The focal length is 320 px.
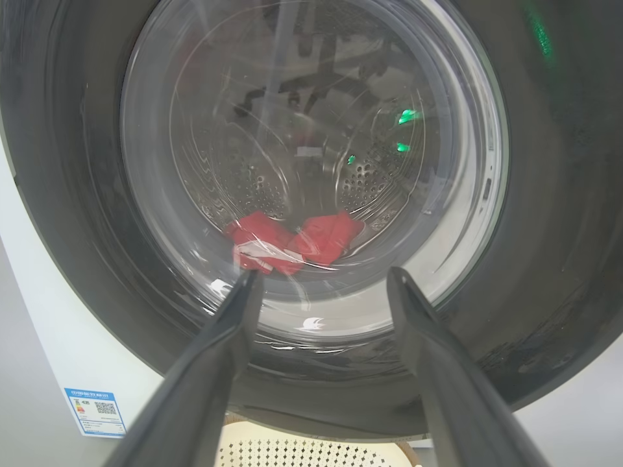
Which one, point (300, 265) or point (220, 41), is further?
point (300, 265)

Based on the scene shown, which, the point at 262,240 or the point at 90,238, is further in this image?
the point at 262,240

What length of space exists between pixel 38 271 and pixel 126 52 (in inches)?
9.89

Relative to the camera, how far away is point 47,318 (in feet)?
1.218

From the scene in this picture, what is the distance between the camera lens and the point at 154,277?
0.332 meters

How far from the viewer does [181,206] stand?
34.7 cm

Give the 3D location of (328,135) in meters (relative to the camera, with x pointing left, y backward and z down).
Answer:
(-0.018, -0.338, -0.105)

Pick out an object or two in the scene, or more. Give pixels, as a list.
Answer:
- door (590, 194)

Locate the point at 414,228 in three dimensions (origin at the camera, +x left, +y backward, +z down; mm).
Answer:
(-112, -339, -5)

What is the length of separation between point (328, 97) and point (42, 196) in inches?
10.39

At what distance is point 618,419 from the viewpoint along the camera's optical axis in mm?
591

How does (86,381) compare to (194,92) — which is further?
(86,381)

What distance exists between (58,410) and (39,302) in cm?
30.5

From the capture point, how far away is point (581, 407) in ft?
2.018

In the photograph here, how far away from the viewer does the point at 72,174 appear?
0.900 feet

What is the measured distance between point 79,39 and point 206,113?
0.112m

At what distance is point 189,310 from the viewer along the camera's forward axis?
34.2 centimetres

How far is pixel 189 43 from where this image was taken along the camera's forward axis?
26.8cm
